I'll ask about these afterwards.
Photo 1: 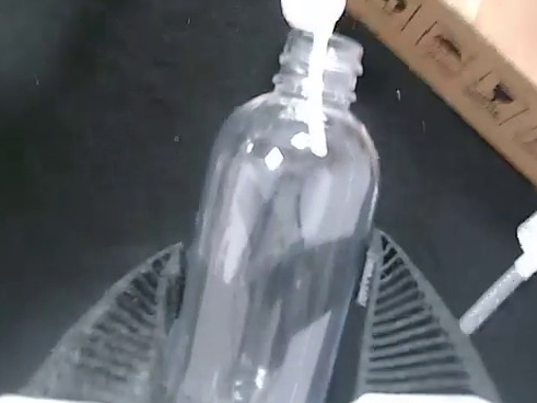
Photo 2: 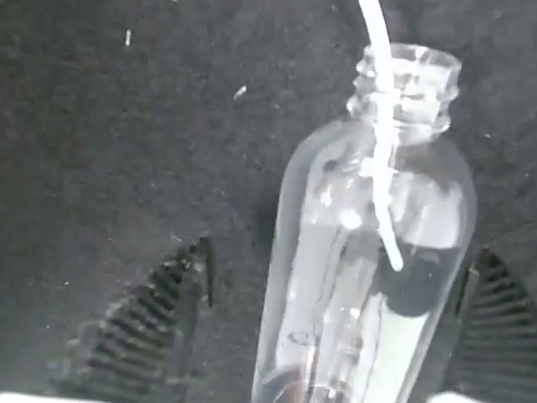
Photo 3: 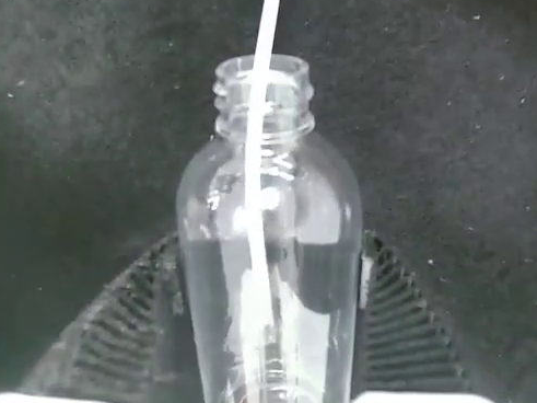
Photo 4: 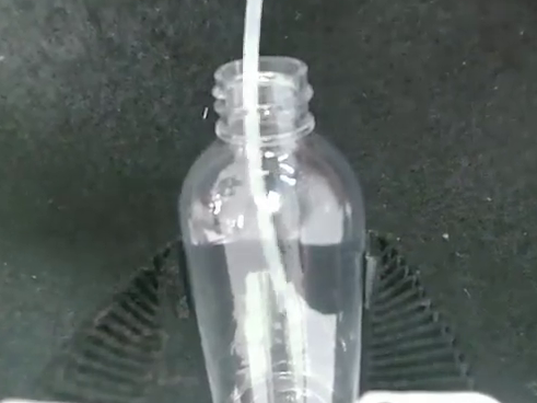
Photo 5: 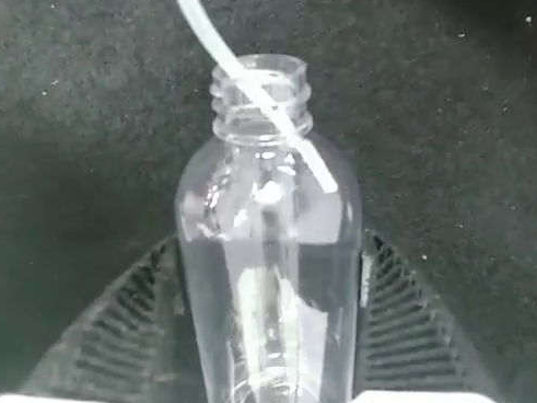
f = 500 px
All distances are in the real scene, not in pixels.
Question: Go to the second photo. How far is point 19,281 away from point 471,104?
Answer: Roughly 5.3 inches.

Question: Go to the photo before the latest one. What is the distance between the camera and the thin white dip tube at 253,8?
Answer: 5.5 inches from the camera.

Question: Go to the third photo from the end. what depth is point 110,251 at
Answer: 6.6 inches from the camera.

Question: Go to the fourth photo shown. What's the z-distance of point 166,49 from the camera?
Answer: About 5.6 inches from the camera.

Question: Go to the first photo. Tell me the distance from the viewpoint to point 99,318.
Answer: Looks like 4.5 inches.

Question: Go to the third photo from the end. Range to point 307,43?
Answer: Its depth is about 5.9 inches.

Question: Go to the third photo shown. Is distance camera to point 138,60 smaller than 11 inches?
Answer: yes

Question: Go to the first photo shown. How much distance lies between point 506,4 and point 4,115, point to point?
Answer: About 10.0 inches, straight-line.

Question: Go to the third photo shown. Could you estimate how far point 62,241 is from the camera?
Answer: Depth: 6.6 inches.

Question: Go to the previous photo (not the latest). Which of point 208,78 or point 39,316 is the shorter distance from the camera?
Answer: Point 208,78, it seems.

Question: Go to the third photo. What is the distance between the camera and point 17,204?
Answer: Point 17,204 sits about 6.6 inches away.

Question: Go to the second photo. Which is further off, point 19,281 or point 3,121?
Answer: Point 19,281 is further away.

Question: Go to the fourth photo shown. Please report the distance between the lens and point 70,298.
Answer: Its depth is about 6.5 inches.

